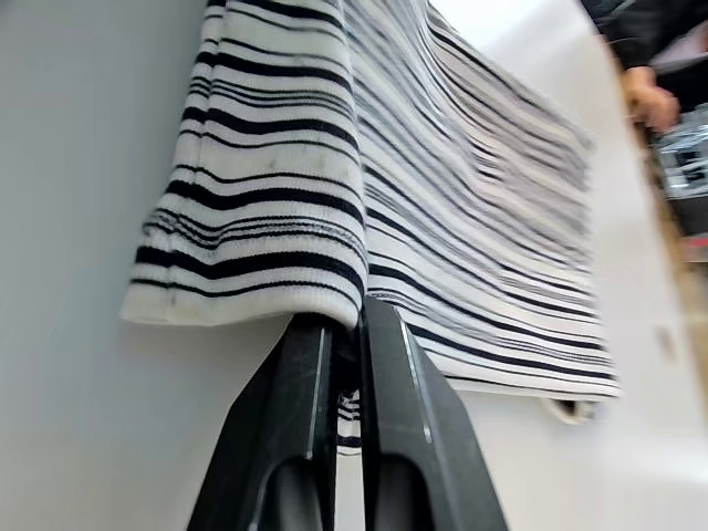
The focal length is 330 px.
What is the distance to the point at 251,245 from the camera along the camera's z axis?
83 millimetres

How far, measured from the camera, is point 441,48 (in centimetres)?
21.7

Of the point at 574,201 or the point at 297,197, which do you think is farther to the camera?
the point at 574,201

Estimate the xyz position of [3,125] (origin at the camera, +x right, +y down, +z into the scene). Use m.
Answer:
(-0.090, -0.041, 0.084)

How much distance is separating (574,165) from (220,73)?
30.7 centimetres

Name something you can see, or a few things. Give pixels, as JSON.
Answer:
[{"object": "T-shirt", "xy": [364, 178]}]

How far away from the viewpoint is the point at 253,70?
0.339 feet

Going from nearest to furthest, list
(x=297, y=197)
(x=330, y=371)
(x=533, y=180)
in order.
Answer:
(x=330, y=371), (x=297, y=197), (x=533, y=180)

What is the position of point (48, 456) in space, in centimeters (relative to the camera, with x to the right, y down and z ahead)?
(-6.9, 3.9, 7.6)

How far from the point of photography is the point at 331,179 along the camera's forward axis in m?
0.092

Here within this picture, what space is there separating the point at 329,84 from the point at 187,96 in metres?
0.045

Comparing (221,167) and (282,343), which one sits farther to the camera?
(221,167)

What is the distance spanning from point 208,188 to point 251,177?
0.012 m

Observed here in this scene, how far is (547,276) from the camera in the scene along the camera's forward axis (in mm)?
239

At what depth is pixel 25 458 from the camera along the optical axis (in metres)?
0.073

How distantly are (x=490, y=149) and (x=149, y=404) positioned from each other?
24.7cm

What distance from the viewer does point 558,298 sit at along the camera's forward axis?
239 mm

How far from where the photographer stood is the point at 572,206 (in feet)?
0.941
